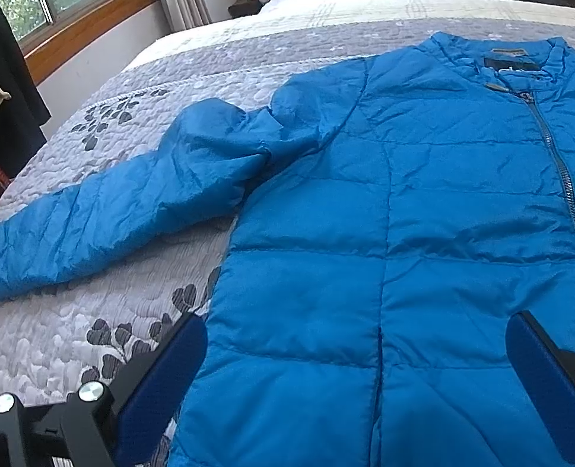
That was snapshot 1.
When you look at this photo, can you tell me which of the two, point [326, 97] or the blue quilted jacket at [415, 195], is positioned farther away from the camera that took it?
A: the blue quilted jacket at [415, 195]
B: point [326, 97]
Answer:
B: point [326, 97]
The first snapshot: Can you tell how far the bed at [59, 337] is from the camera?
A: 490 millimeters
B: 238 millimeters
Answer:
B: 238 millimeters
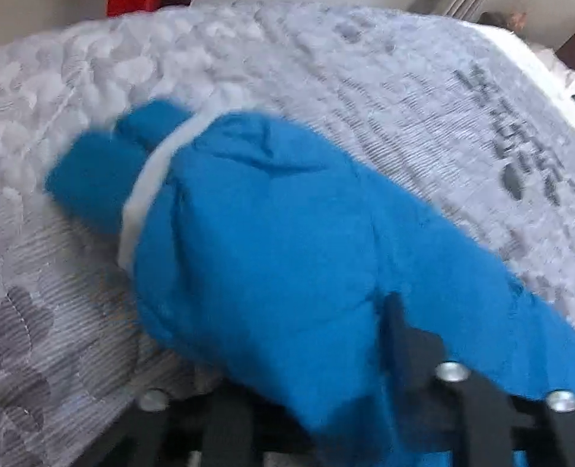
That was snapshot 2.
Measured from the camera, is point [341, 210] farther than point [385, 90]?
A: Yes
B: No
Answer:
B: No
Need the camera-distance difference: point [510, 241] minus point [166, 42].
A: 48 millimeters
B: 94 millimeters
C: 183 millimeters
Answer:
A: 48 millimeters
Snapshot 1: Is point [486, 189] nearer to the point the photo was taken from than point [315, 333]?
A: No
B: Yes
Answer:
A: No
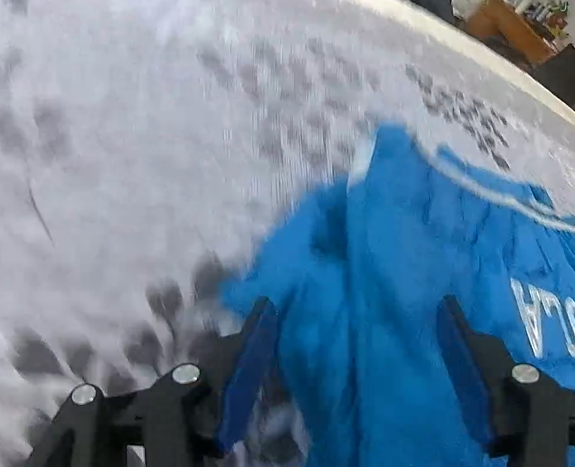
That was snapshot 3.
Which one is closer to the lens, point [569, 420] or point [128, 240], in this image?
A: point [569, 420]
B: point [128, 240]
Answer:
A: point [569, 420]
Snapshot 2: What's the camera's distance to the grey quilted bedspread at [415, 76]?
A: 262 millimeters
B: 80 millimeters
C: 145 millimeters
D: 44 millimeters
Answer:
A: 262 millimeters
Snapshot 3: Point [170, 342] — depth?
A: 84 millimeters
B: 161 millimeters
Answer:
B: 161 millimeters
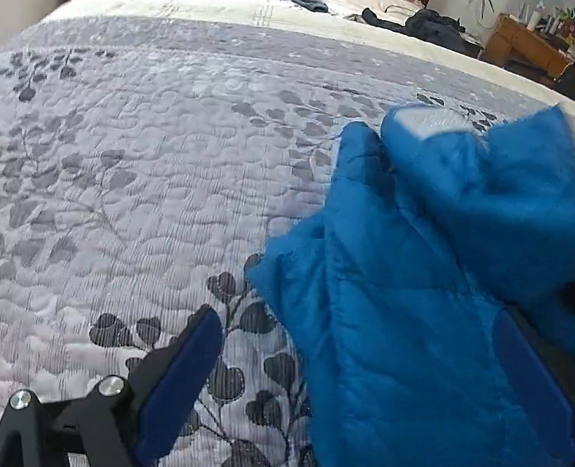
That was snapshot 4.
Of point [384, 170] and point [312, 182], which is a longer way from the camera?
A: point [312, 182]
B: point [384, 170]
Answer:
A: point [312, 182]
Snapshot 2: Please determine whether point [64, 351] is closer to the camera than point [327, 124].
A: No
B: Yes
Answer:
B: Yes
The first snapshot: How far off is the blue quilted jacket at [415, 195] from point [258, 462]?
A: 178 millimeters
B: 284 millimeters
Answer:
A: 178 millimeters
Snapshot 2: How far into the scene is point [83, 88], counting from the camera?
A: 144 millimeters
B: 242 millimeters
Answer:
A: 144 millimeters
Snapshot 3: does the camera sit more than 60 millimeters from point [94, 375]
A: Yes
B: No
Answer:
A: Yes
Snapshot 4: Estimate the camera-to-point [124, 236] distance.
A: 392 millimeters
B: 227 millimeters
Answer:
B: 227 millimeters
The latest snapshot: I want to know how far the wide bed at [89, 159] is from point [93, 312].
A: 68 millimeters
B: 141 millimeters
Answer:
B: 141 millimeters
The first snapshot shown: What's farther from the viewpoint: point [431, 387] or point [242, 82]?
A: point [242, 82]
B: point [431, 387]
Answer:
A: point [242, 82]
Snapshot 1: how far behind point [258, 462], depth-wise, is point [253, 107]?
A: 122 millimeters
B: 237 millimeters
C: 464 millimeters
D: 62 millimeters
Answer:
B: 237 millimeters
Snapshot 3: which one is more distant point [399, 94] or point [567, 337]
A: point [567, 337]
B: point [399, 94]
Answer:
B: point [399, 94]
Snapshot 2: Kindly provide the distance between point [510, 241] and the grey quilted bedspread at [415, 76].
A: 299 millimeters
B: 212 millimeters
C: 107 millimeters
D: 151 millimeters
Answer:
D: 151 millimeters
